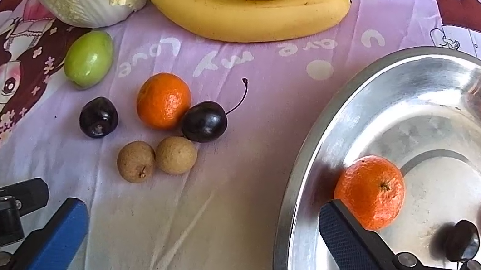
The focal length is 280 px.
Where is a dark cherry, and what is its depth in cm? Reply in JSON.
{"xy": [99, 116], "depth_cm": 17.9}
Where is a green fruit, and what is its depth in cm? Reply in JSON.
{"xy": [88, 59], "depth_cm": 19.7}
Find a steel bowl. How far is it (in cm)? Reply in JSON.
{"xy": [406, 100], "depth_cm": 14.5}
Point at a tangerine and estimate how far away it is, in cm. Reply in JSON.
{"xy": [371, 186], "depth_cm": 11.1}
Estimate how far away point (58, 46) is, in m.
0.246
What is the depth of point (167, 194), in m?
0.165
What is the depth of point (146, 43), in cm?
21.6
